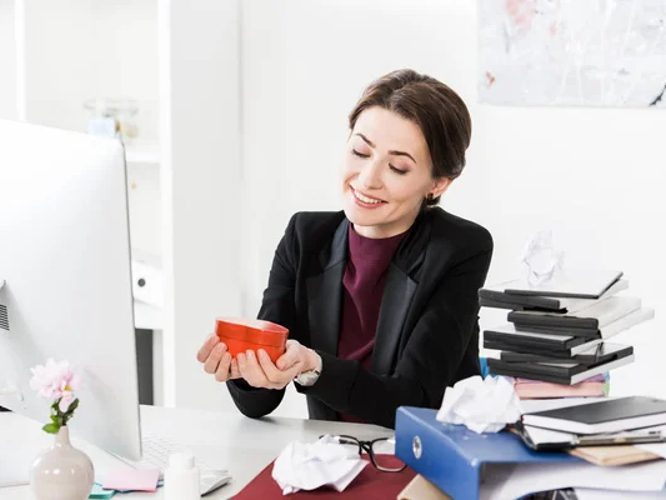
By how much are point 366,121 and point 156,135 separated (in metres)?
1.71

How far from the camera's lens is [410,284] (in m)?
2.06

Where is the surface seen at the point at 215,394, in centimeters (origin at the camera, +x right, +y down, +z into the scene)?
(-38, 47, 342)

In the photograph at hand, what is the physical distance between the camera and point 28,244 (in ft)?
4.85

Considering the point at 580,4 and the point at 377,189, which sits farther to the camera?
the point at 580,4

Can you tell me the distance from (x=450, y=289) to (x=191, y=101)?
4.73 feet

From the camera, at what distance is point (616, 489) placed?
1.28 metres

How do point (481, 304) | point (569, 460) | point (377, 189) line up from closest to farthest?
1. point (569, 460)
2. point (481, 304)
3. point (377, 189)

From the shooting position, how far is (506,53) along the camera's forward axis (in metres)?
3.14

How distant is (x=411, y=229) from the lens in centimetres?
214

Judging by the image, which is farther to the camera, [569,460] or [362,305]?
[362,305]

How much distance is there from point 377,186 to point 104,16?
1.96 metres

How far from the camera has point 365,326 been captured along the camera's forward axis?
6.99 feet

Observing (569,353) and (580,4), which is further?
(580,4)

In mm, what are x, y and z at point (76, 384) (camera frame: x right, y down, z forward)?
(-337, 177, 1378)

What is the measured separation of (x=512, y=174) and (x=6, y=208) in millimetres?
1972

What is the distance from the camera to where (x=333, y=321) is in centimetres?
211

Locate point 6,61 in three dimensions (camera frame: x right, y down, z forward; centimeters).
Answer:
(-115, -67, 371)

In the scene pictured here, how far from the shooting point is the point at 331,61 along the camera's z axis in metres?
3.38

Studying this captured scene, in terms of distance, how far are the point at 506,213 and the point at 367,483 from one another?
70.9 inches

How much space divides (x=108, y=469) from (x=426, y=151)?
2.85ft

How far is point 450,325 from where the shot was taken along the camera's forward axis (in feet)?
6.62

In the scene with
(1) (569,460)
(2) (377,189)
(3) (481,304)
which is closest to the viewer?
(1) (569,460)
